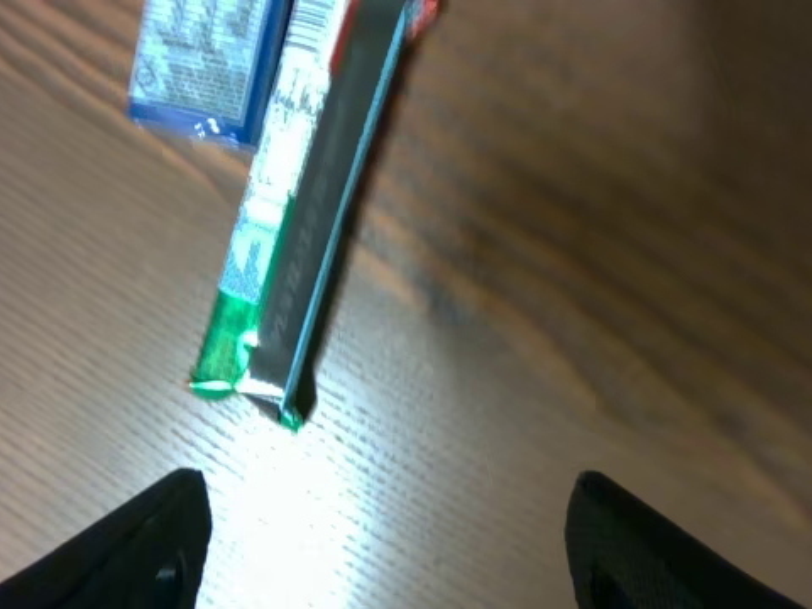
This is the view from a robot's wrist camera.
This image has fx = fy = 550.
gap fingertips the blue mint packet:
0.125 m
